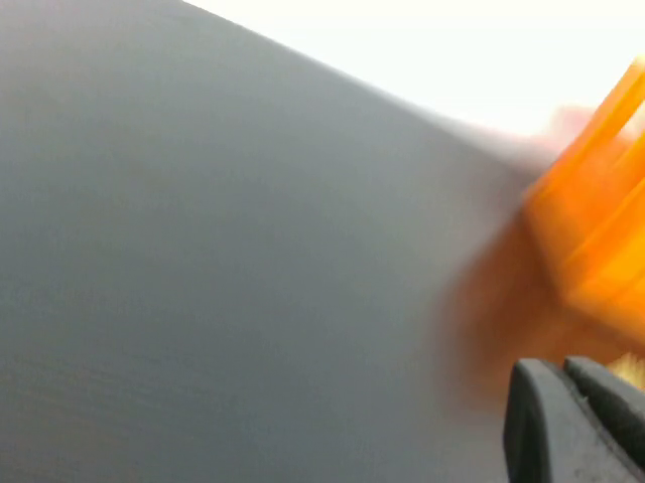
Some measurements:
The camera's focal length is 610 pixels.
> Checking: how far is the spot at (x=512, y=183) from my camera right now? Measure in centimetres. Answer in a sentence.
The spot at (x=512, y=183) sits 57.0 centimetres from the camera.
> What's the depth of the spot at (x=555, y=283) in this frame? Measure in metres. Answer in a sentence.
In this image, the depth of the spot at (x=555, y=283) is roughly 0.429 metres.
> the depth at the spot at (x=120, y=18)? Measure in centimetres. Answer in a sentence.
The spot at (x=120, y=18) appears at a camera distance of 45.7 centimetres.
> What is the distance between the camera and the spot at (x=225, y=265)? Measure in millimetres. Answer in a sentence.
The distance between the lens and the spot at (x=225, y=265) is 301 millimetres.
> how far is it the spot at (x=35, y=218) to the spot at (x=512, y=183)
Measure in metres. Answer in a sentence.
The Euclidean distance from the spot at (x=35, y=218) to the spot at (x=512, y=183) measures 0.432 metres.
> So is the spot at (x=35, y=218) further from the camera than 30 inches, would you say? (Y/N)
N.
